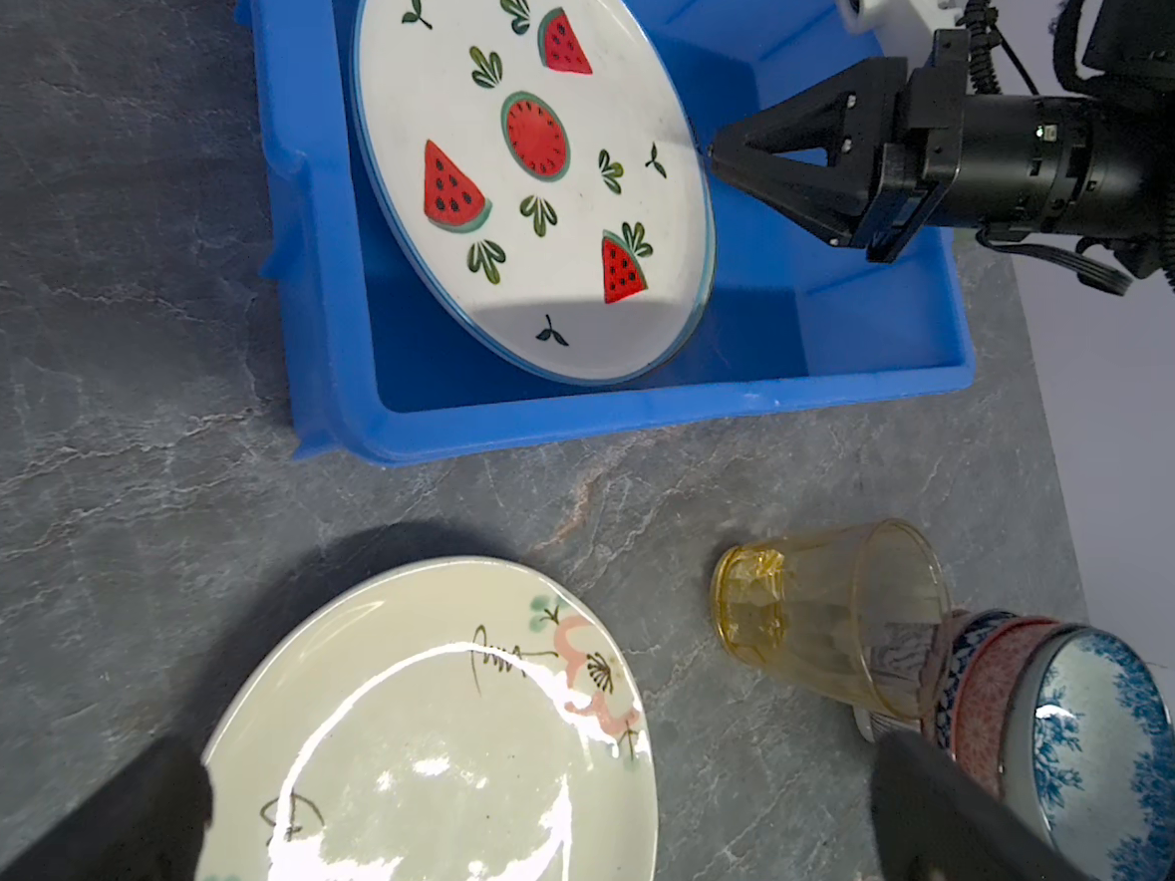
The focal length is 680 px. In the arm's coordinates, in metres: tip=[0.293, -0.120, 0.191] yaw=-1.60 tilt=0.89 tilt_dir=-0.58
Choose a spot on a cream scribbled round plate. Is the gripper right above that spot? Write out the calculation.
Cream scribbled round plate: at (430, 755)
Going straight down, the gripper lands at: (253, 671)
Offset right in the picture ~ 0.073 m
Offset up in the picture ~ -0.035 m
Picture right, in the arm's axes = (cos(yaw), sin(yaw)) = (cos(-1.60), sin(-1.60)) = (-0.029, -1.000)
Picture up, in the arm's axes = (-sin(yaw), cos(yaw)) = (1.000, -0.029)
Move = offset right * picture right + offset up * picture up = 0.073 * (-0.029, -1.000) + (-0.035) * (1.000, -0.029) = (-0.037, -0.072) m
Goal = tip + move = (0.293, -0.120) + (-0.037, -0.072) = (0.256, -0.192) m
Length of the move = sqrt((-0.037)**2 + (-0.072)**2) = 0.081 m
Lined up (within 0.02 m)? 0.081 >= 0.02, so no
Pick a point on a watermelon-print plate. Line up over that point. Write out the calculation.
Watermelon-print plate: at (536, 169)
Going straight down, the gripper lands at: (253, 671)
Offset right in the picture ~ 0.097 m
Offset up in the picture ~ 0.195 m
Picture right, in the arm's axes = (cos(yaw), sin(yaw)) = (cos(-1.60), sin(-1.60)) = (-0.029, -1.000)
Picture up, in the arm's axes = (-sin(yaw), cos(yaw)) = (1.000, -0.029)
Move = offset right * picture right + offset up * picture up = 0.097 * (-0.029, -1.000) + 0.195 * (1.000, -0.029) = (0.192, -0.103) m
Goal = tip + move = (0.293, -0.120) + (0.192, -0.103) = (0.485, -0.223) m
Length of the move = sqrt(0.192**2 + (-0.103)**2) = 0.218 m
Lined up already (within 0.02 m)? 0.218 >= 0.02, so no
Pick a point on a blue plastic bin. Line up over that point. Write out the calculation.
Blue plastic bin: at (822, 327)
Going straight down, the gripper lands at: (253, 671)
Offset right in the picture ~ 0.328 m
Offset up in the picture ~ 0.175 m
Picture right, in the arm's axes = (cos(yaw), sin(yaw)) = (cos(-1.60), sin(-1.60)) = (-0.029, -1.000)
Picture up, in the arm's axes = (-sin(yaw), cos(yaw)) = (1.000, -0.029)
Move = offset right * picture right + offset up * picture up = 0.328 * (-0.029, -1.000) + 0.175 * (1.000, -0.029) = (0.165, -0.333) m
Goal = tip + move = (0.293, -0.120) + (0.165, -0.333) = (0.458, -0.453) m
Length of the move = sqrt(0.165**2 + (-0.333)**2) = 0.372 m
Lined up already (within 0.02 m)? 0.372 >= 0.02, so no
